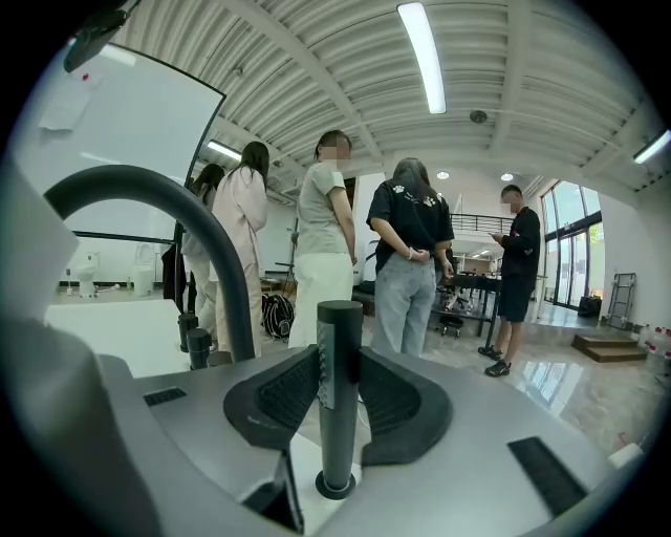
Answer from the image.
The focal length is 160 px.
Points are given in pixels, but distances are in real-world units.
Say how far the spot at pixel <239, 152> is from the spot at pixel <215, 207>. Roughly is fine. 100 in
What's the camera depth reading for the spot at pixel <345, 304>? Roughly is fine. 4 in
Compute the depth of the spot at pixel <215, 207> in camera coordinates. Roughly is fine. 27 in
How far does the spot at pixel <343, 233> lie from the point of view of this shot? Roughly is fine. 29 in
